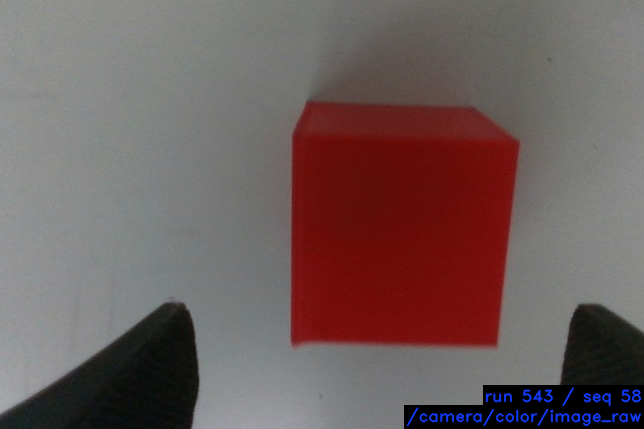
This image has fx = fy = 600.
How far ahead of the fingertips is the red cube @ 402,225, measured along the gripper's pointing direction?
26 mm.

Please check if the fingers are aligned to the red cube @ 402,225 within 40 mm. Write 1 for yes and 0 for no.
1

